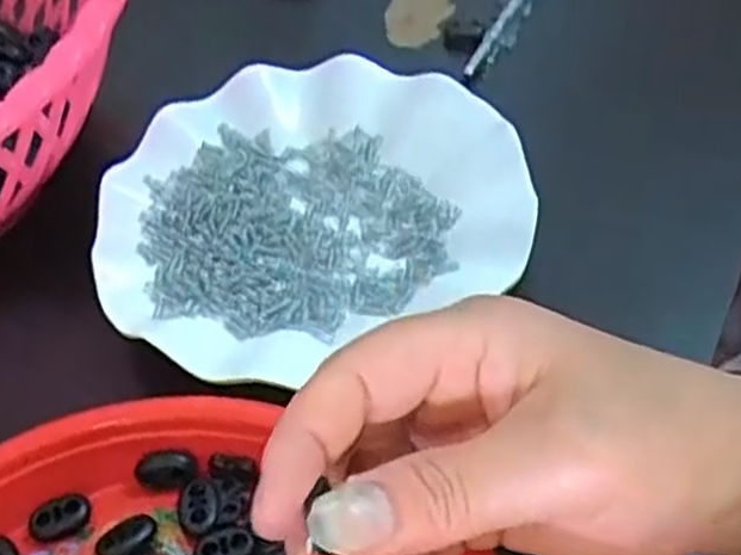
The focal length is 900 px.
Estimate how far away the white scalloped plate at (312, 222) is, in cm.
38.5
